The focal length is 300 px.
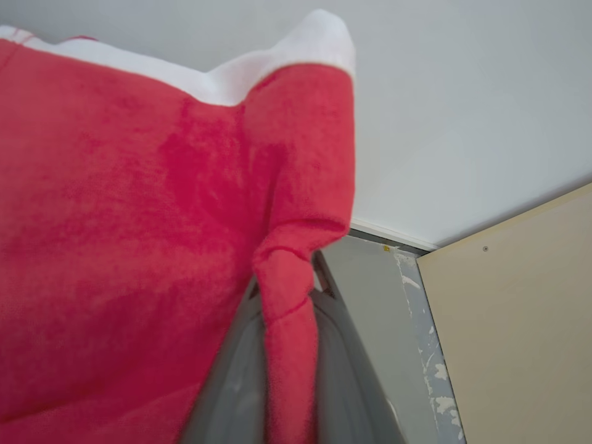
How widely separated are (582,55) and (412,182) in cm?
32.3

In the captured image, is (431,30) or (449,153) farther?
(449,153)

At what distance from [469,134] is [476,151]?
52 millimetres

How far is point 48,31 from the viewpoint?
332 mm

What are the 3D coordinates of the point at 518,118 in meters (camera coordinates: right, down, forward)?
(0.391, -0.182, 0.518)

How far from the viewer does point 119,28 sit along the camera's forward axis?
0.343 meters

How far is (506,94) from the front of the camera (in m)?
0.480

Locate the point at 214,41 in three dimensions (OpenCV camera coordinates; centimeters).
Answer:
(-10.1, -22.4, 37.5)

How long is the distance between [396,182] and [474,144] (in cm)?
16.1

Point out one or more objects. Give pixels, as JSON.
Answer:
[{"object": "garment", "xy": [92, 216]}, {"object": "beige panel", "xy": [573, 320]}]

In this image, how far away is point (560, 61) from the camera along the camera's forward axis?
43.4 centimetres

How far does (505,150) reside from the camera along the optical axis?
0.547 meters

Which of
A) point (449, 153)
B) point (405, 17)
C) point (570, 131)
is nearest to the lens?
point (405, 17)

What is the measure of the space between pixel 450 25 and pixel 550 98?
22.5 centimetres

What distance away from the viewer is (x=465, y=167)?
62.7 centimetres

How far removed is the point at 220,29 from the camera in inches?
14.27

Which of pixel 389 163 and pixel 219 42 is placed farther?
pixel 389 163

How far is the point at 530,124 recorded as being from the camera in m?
0.488
